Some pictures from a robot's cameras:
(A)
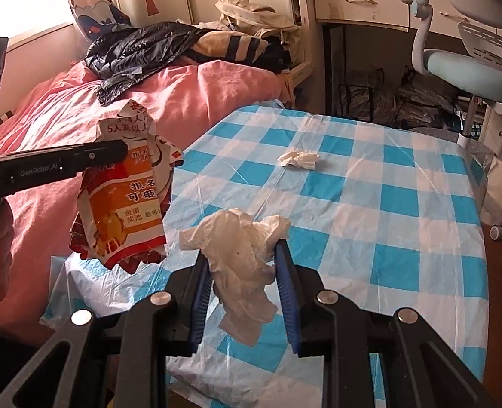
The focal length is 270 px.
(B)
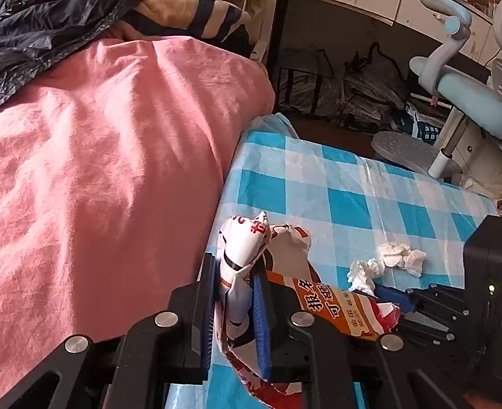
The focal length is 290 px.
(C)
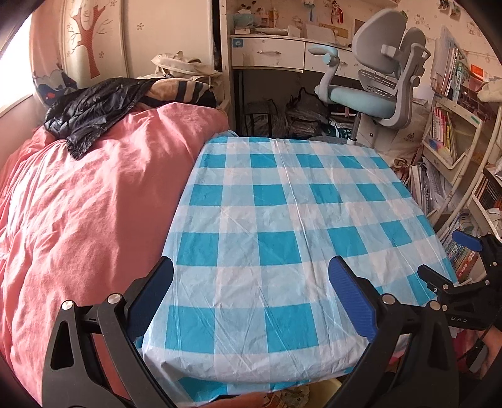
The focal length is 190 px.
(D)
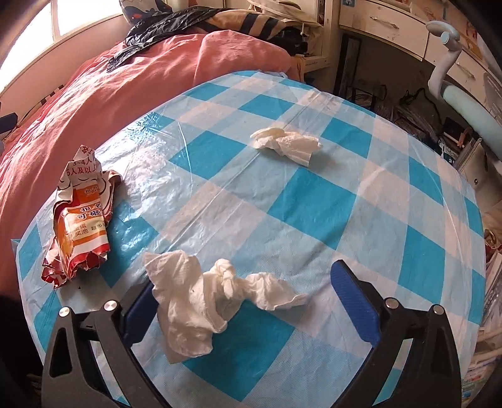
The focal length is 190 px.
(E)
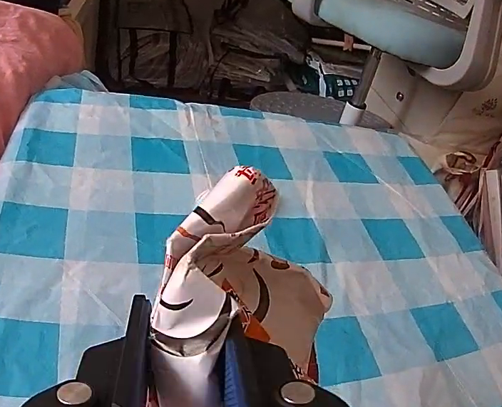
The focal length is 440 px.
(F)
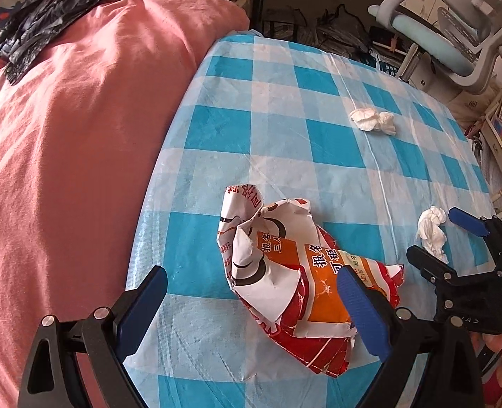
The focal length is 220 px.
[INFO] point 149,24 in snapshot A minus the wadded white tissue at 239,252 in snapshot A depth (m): 1.135
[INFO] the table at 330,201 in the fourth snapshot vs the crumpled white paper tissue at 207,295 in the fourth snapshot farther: table
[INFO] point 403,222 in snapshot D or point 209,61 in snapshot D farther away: point 209,61 in snapshot D
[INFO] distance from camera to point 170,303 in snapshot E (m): 0.100
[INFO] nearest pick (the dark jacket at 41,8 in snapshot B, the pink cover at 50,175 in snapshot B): pink cover
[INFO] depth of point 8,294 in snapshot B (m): 0.147
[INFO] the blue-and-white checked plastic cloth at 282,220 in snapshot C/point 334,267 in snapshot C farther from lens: blue-and-white checked plastic cloth at 282,220 in snapshot C
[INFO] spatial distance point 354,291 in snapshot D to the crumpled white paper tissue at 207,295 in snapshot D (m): 0.071
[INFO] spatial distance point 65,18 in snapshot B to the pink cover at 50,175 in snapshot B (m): 0.387
